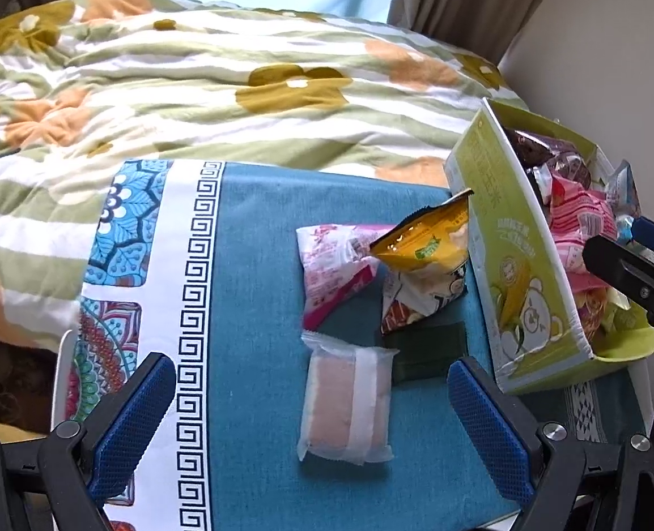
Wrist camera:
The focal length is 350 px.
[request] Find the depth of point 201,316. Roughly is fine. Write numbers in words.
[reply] Two hundred ninety millimetres.
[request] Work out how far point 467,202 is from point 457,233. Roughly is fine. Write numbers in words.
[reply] Forty-one millimetres.
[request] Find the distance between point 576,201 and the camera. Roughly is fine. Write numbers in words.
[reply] Two hundred sixty-seven millimetres.
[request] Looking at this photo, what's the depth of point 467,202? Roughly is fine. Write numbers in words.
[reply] Three hundred seven millimetres.
